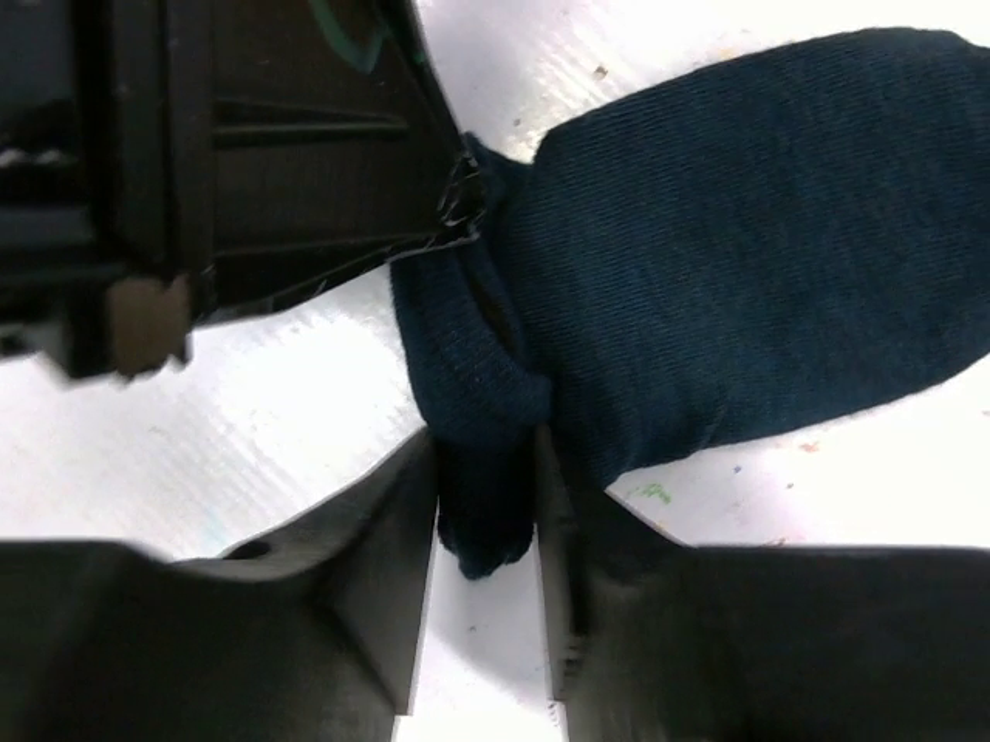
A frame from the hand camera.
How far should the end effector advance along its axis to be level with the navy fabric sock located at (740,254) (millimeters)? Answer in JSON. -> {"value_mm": 24}
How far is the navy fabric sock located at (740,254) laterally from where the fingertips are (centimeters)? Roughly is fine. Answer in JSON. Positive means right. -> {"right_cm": 6}
